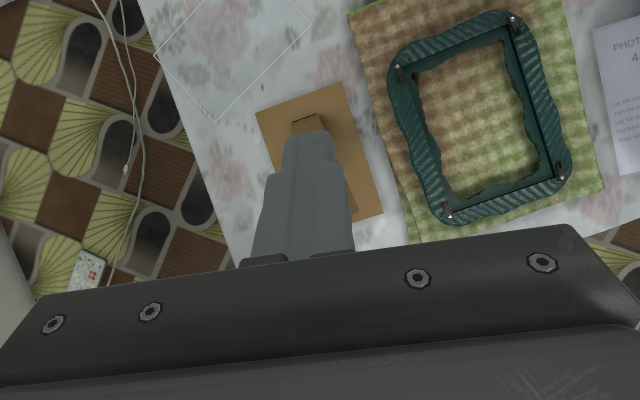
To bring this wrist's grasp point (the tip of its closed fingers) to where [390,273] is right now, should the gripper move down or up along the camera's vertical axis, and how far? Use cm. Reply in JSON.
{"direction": "down", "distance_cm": 3.5}

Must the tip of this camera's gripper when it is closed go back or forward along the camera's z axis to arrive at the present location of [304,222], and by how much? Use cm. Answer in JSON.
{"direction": "back", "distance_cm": 5.3}

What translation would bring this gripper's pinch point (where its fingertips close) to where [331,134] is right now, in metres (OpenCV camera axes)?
(0.017, -0.051, 0.223)

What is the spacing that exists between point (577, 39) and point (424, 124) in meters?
0.179

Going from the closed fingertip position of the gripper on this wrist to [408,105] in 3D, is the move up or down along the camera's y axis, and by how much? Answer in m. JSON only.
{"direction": "up", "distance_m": 0.073}

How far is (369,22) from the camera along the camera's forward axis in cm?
34.8

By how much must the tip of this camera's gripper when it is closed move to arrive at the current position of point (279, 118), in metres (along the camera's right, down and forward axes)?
(-0.041, -0.069, 0.225)

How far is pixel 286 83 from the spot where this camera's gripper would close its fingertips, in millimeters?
251

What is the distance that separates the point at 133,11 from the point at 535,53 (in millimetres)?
852

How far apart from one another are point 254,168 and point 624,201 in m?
0.402

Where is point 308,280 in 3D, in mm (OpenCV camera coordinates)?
(-2, 15, 64)

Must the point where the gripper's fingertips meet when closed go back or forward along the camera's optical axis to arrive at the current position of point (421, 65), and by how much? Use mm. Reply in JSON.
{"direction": "forward", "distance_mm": 185}

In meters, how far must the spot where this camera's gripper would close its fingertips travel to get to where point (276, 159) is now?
0.237

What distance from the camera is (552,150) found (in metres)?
0.331

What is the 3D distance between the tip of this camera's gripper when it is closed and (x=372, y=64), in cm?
24.2

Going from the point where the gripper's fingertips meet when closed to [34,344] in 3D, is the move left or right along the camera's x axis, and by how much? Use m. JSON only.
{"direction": "left", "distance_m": 0.050}

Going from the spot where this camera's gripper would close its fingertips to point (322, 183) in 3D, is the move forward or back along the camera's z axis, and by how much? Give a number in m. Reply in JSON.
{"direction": "back", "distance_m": 0.041}

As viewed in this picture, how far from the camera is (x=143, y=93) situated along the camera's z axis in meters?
0.816

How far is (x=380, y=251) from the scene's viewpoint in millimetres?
66

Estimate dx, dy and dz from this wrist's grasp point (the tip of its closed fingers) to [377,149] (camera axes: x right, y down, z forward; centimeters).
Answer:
(6.8, -3.5, 22.5)
